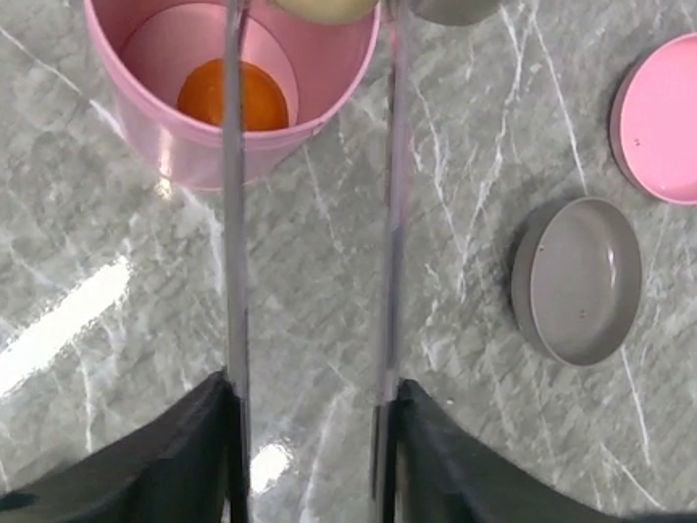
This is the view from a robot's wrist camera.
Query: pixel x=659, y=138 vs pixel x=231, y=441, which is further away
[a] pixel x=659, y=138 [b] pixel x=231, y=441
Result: a
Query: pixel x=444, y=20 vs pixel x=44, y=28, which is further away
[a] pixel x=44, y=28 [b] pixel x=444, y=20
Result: b
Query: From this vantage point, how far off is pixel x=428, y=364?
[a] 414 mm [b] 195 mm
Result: a
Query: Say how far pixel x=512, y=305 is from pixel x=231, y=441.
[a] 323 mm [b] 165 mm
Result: a
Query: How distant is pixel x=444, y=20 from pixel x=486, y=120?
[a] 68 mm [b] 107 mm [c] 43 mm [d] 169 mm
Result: a
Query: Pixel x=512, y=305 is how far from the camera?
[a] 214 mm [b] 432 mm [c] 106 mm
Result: b
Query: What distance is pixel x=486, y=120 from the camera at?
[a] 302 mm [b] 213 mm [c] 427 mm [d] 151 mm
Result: c
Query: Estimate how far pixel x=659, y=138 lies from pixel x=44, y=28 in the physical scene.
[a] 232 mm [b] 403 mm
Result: b
